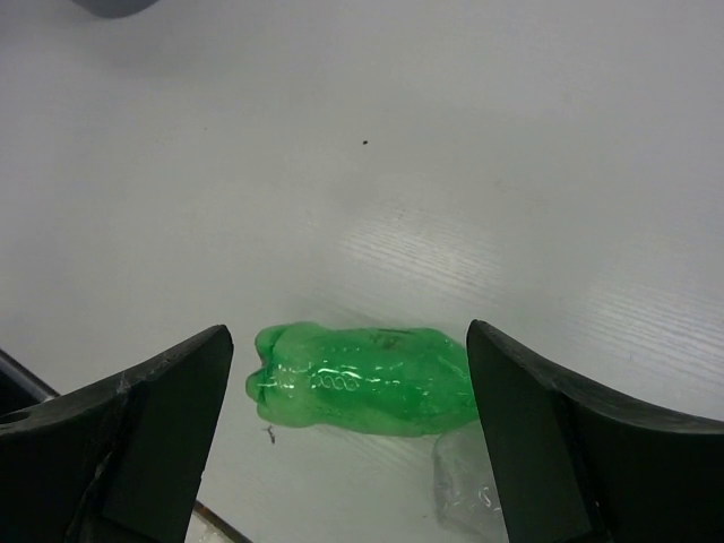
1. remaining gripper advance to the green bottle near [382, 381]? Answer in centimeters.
2.8 centimeters.
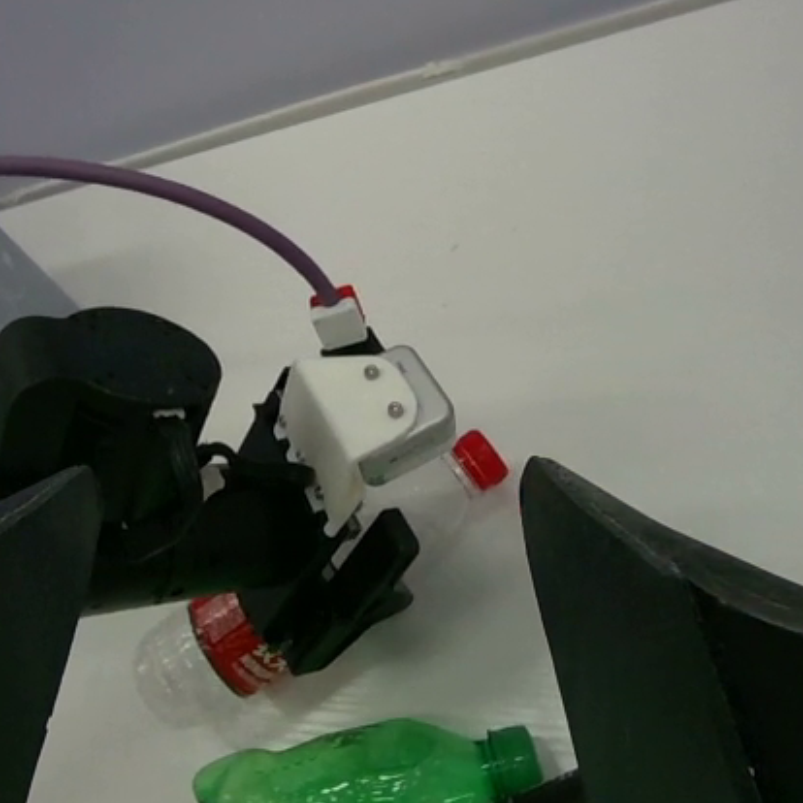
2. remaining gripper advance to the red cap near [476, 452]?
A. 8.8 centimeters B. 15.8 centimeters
B
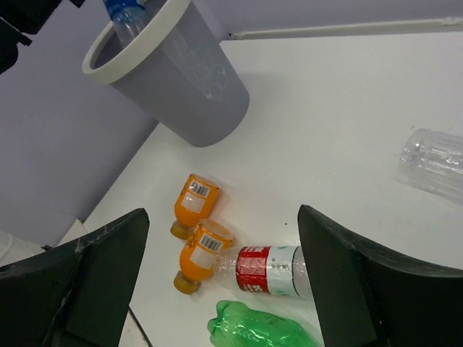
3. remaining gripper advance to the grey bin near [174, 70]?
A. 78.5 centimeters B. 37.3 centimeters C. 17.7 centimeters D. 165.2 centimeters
B
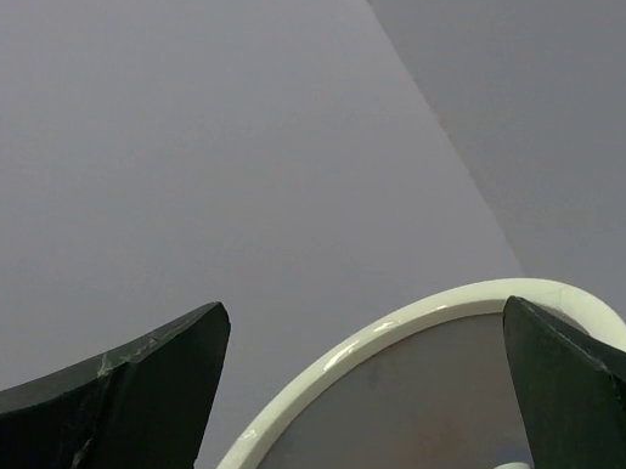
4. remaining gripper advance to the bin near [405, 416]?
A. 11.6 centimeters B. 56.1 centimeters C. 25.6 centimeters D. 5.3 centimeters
D
